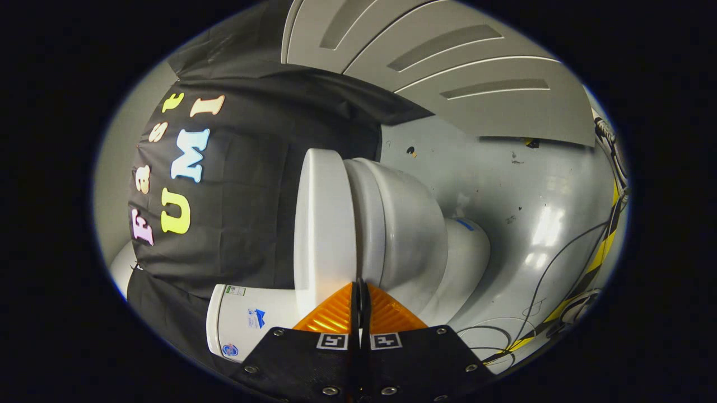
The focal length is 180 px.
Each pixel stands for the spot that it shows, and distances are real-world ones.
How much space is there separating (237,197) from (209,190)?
0.677 ft

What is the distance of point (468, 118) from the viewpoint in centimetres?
28.5

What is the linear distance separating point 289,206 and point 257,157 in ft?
1.205

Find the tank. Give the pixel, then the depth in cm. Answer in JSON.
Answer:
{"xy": [246, 322], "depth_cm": 26.8}

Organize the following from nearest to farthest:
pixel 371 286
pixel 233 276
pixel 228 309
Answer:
pixel 371 286 → pixel 228 309 → pixel 233 276

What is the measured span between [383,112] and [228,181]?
0.980 meters

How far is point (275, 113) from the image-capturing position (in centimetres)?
82.1

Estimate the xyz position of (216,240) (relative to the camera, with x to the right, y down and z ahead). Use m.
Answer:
(-0.878, 0.218, 0.815)

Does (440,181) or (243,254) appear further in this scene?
(243,254)

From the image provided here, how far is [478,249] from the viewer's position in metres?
0.302

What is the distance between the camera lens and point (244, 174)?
0.828 m

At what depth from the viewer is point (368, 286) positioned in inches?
4.76

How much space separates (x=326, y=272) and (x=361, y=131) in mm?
1085

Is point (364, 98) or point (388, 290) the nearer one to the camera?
point (388, 290)

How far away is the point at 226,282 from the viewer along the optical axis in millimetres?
831

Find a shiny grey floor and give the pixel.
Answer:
(532, 184)

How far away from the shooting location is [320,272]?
0.117 meters

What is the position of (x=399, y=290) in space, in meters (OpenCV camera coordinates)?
(0.030, 0.080, 0.142)

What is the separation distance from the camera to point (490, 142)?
36.8 centimetres
